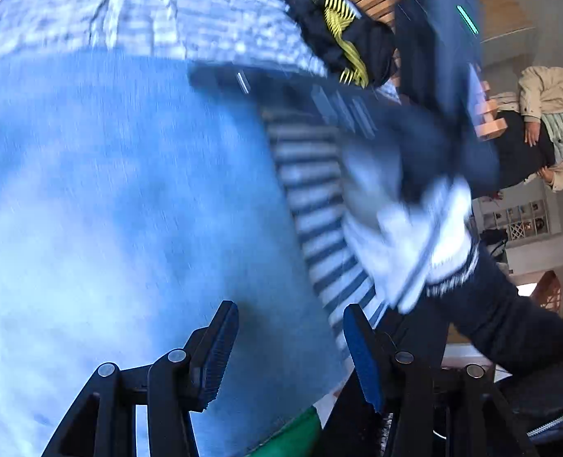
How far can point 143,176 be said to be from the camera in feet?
0.410

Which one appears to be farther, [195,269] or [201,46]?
[201,46]

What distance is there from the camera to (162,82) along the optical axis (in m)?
0.141

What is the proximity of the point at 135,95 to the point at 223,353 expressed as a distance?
0.157m

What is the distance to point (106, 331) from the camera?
9.5 centimetres

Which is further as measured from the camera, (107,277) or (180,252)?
(180,252)

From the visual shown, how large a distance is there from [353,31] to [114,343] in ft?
1.447

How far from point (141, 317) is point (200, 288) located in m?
0.037

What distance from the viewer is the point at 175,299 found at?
0.401 ft

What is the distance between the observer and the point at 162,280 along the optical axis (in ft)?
0.395

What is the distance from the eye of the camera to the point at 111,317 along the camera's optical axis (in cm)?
9.9

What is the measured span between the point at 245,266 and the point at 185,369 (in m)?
0.089

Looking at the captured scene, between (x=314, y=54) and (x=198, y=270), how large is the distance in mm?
317

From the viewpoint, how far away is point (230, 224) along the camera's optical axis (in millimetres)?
153

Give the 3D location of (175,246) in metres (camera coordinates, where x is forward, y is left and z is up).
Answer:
(0.129, 0.057, -0.009)

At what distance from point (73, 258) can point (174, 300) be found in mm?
59

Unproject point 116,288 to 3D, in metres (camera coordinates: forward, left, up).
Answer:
(0.104, 0.082, -0.029)

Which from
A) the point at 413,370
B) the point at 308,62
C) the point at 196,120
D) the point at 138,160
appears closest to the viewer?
the point at 413,370

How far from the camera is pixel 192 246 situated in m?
0.135

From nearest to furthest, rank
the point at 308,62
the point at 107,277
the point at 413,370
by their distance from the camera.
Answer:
the point at 413,370
the point at 107,277
the point at 308,62

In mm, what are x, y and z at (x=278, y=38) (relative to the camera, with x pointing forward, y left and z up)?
(243, 7, 230)

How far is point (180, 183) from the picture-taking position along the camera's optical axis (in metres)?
0.138

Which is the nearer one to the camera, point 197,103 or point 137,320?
point 137,320
